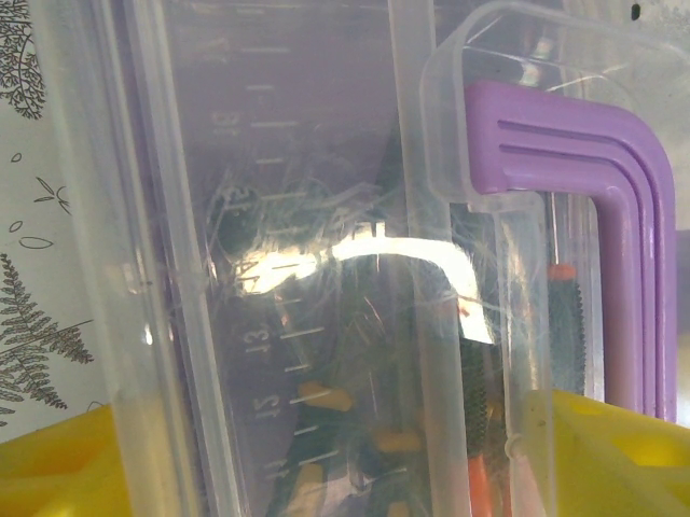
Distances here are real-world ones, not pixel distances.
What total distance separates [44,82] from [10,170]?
1.35 inches

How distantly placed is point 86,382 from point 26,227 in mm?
63

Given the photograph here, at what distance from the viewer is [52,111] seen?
5.98 inches

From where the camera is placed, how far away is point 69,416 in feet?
0.528

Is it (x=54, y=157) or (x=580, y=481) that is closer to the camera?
(x=580, y=481)

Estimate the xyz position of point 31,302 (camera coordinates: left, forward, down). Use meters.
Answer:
(0.117, 0.153, 0.016)

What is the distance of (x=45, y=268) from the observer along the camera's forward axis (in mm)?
154

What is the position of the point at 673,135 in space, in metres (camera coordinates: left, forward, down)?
(-0.238, 0.304, -0.091)

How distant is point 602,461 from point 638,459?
1.0cm

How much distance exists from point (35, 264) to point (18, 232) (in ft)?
0.041

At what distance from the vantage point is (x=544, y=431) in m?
0.086

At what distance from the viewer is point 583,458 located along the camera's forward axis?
0.072 metres

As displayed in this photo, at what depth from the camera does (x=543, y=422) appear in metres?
0.086

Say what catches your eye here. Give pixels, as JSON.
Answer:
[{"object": "ruler scale", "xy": [283, 323]}, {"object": "clear lid", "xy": [270, 172]}]

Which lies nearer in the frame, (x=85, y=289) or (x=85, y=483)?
(x=85, y=483)

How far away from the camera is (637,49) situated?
0.291 meters

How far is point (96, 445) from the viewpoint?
7.0 centimetres
